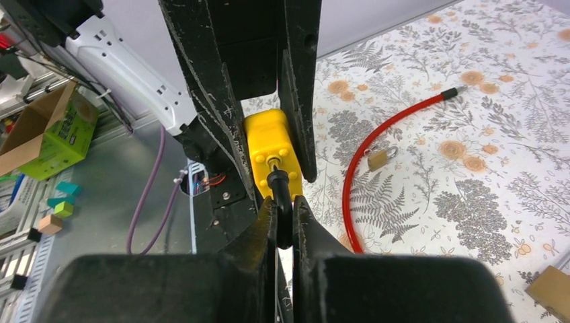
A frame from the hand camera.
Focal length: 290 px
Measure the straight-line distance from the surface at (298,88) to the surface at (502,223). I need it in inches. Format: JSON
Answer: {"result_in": 15.9}
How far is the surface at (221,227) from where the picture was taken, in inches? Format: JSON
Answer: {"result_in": 20.8}
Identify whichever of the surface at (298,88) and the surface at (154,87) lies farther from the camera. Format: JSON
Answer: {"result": "surface at (154,87)"}
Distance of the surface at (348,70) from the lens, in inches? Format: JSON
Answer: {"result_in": 26.8}
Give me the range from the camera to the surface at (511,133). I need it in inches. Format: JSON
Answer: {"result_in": 18.8}
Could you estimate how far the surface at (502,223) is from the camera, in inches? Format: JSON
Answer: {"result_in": 16.0}
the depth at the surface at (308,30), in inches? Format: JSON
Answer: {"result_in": 6.0}
